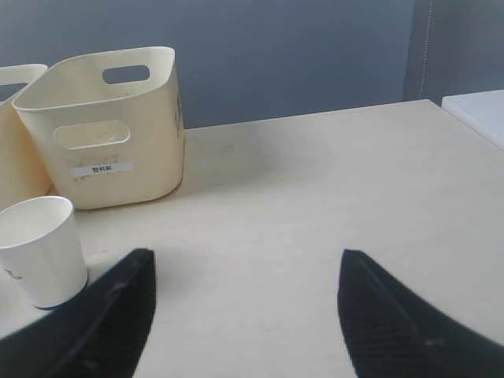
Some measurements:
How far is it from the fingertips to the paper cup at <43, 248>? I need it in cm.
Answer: about 26.4 centimeters
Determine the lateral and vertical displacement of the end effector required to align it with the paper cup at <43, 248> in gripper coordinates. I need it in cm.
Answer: left 16.7 centimeters and down 9.8 centimeters
